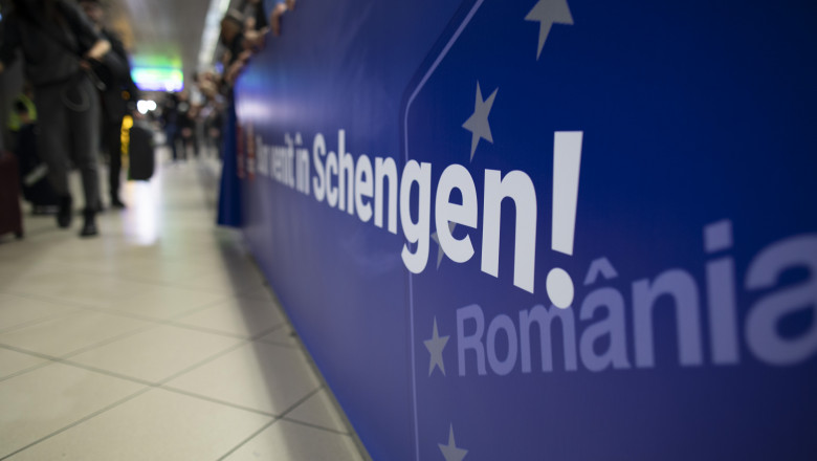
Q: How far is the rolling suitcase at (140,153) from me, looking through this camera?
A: 471.7 centimetres.
